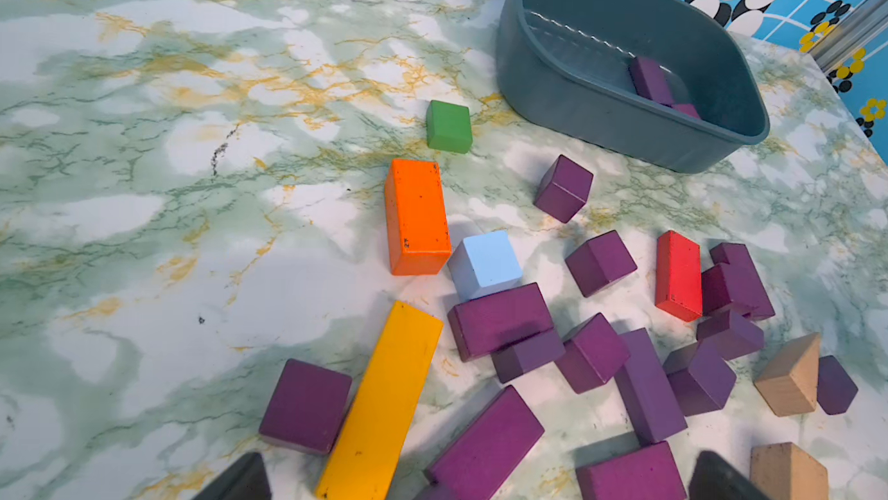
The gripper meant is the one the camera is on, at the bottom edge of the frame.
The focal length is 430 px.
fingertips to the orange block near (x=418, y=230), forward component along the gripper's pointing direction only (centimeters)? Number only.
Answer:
15.4
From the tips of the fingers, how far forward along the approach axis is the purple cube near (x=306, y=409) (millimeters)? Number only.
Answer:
68
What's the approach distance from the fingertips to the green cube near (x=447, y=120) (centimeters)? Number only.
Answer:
24.7
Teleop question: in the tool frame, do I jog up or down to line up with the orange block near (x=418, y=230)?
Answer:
down
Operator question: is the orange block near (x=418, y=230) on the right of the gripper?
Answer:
nope
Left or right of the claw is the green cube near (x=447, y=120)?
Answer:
left
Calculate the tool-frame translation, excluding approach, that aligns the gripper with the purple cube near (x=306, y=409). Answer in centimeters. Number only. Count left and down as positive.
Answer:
7.0, 5.8
